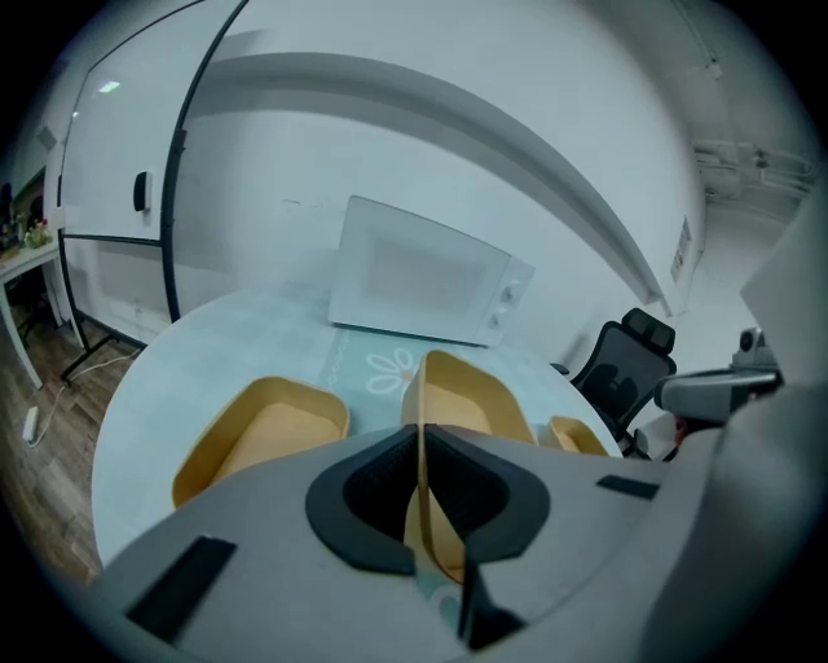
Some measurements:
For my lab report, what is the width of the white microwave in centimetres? The white microwave is approximately 23.6 centimetres in width.
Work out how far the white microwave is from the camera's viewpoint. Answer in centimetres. The z-distance from the camera to the white microwave is 37.4 centimetres.
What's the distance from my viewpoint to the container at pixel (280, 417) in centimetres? Relative to the camera, the container at pixel (280, 417) sits at a depth of 18.3 centimetres.
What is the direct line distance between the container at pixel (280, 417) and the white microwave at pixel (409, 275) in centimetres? The estimated distance from the white microwave at pixel (409, 275) to the container at pixel (280, 417) is 31.3 centimetres.
